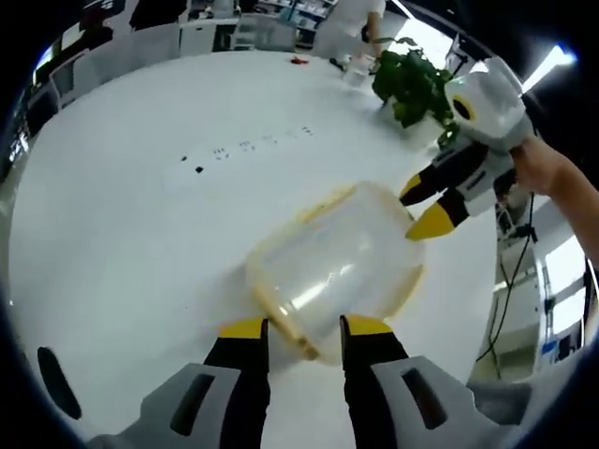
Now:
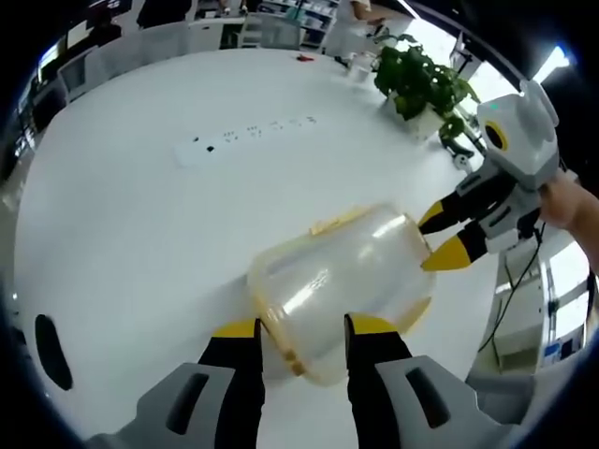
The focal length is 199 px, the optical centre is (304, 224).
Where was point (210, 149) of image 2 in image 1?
[199, 169]
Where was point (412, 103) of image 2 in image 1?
[411, 109]
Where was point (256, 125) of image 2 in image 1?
[249, 139]
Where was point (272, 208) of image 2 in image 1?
[269, 236]
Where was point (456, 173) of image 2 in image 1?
hidden
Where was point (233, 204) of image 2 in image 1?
[227, 233]
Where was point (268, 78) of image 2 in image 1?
[261, 83]
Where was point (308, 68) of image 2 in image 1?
[303, 72]
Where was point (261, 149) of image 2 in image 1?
[255, 167]
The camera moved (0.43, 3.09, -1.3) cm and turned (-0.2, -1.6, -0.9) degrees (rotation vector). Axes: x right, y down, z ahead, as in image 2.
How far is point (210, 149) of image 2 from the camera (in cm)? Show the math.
Same point in image 1: (199, 169)
Lens distortion: too large to triangulate
Depth by eye ~ 24.4 cm
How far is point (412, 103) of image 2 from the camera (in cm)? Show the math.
Same point in image 1: (411, 109)
Lens distortion: too large to triangulate
Depth by eye ~ 41.6 cm
